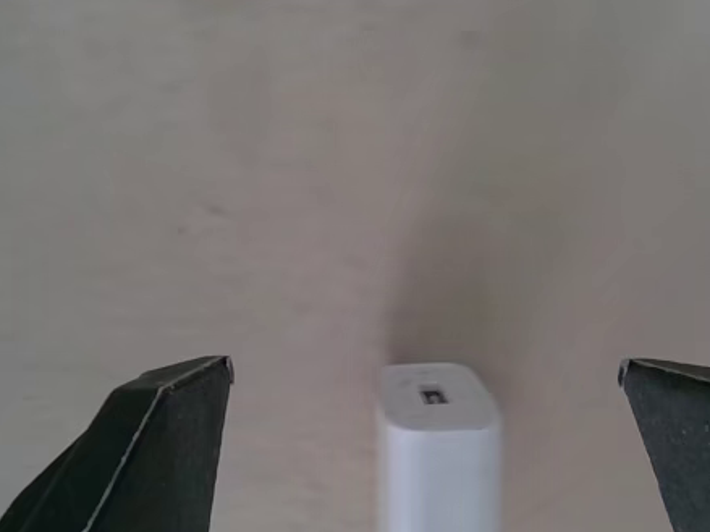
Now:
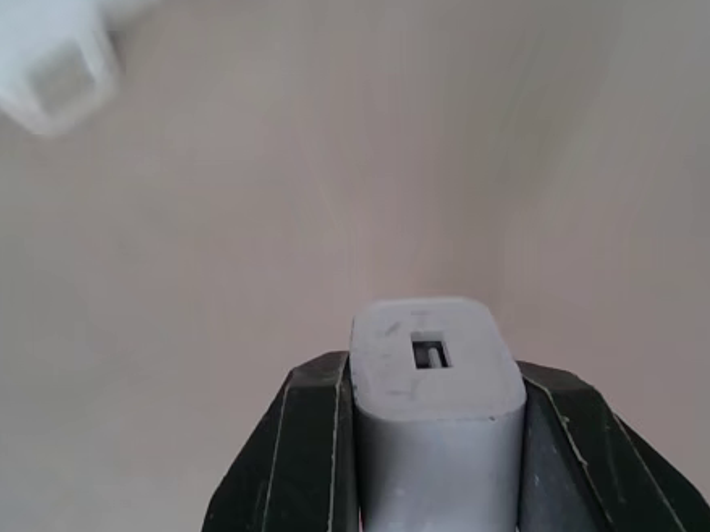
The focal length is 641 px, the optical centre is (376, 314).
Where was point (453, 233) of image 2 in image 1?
[456, 208]
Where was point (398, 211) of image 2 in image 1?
[407, 186]
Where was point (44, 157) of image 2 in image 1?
[83, 125]
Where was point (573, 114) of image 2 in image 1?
[562, 104]
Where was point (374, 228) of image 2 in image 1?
[385, 201]
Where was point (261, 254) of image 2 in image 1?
[280, 223]
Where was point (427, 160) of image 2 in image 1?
[434, 141]
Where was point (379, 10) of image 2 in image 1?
[394, 5]
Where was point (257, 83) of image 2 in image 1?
[284, 65]
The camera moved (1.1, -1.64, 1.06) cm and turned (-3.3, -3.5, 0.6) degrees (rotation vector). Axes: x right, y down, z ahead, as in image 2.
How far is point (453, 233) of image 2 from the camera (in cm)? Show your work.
Same point in image 1: (456, 208)
Lens distortion: small
Corrected for the turn = (456, 208) rotated by (3.3, 3.5, -0.6) degrees = (496, 167)
Shift in y = 167 - 233 = -66 px
Pixels from centre = 167 - 314 = -147 px
Depth = (focal length × move down - pixels from centre × move ahead) / shift = (641 × (-1.64) - (-147) × 1.06) / (-66) = (-1051.24 - (-155.82)) / (-66) = -895.42 / (-66) = 13.6 cm
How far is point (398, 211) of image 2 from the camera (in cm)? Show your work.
Same point in image 1: (407, 186)
Lens distortion: small
Corrected for the turn = (407, 186) rotated by (3.3, 3.5, -0.6) degrees = (446, 146)
Shift in y = 146 - 211 = -65 px
Pixels from centre = 146 - 314 = -168 px
Depth = (focal length × move down - pixels from centre × move ahead) / shift = (641 × (-1.64) - (-168) × 1.06) / (-65) = (-1051.24 - (-178.08)) / (-65) = -873.16 / (-65) = 13.4 cm
